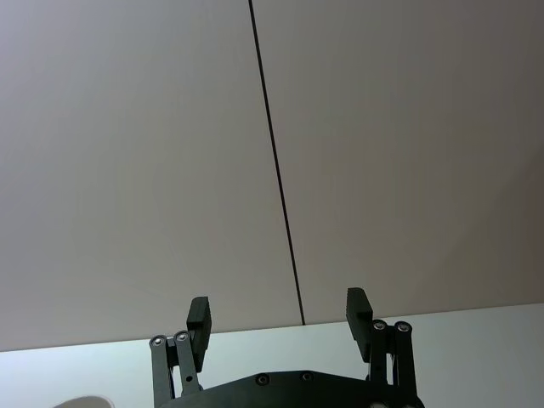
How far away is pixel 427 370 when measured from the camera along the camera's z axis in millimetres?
427

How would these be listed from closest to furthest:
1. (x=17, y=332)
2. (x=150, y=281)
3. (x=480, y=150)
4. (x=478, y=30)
(x=478, y=30)
(x=480, y=150)
(x=150, y=281)
(x=17, y=332)

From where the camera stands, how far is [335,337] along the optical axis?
514 millimetres

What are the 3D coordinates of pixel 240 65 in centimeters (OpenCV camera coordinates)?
(-3.9, -18.7, 45.0)

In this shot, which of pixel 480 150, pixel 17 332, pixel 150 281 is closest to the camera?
pixel 480 150

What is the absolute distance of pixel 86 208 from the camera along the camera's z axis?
1.760 feet

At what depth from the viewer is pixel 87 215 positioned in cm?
54.0

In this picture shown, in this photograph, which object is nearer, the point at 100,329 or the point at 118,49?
the point at 118,49

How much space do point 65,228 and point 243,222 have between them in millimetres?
300

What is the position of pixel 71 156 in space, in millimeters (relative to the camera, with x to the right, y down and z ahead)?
(-305, -73, 511)

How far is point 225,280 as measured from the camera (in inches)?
21.65

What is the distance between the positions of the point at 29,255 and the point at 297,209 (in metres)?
0.47

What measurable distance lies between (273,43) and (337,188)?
216 millimetres

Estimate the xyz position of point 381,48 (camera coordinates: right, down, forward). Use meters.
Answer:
(0.142, -0.199, 0.425)

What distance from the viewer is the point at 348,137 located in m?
0.46

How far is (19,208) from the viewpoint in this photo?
0.55 metres

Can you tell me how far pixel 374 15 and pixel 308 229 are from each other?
29.8 cm

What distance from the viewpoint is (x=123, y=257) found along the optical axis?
55.6 centimetres

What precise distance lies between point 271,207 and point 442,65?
296 millimetres

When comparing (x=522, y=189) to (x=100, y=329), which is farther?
(x=100, y=329)

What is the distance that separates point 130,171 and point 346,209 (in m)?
0.33

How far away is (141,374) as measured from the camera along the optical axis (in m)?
0.52
